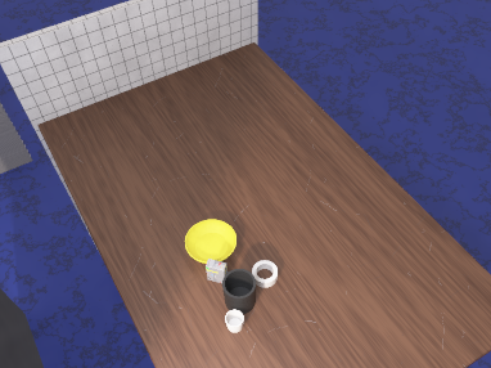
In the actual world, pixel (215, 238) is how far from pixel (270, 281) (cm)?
14.6 centimetres

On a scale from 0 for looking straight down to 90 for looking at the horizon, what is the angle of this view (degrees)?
40°

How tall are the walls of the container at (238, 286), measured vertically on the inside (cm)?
5.8 centimetres

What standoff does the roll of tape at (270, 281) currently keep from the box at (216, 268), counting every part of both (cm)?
4.4 centimetres

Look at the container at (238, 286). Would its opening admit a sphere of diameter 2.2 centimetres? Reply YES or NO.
YES

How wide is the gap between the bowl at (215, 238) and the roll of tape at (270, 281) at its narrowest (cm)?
4.7 centimetres

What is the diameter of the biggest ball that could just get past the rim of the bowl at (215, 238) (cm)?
9.4 centimetres

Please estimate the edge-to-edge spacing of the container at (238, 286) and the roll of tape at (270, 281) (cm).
1.5 centimetres

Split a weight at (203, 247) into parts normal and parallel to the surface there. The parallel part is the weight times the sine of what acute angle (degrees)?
1°

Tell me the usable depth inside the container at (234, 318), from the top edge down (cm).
2.8 centimetres

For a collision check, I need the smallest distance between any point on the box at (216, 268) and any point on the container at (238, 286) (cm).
1.4 centimetres

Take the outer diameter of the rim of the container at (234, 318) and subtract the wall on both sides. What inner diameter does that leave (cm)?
2.9 centimetres

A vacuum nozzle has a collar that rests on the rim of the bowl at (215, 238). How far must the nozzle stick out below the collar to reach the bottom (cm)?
2.0 centimetres

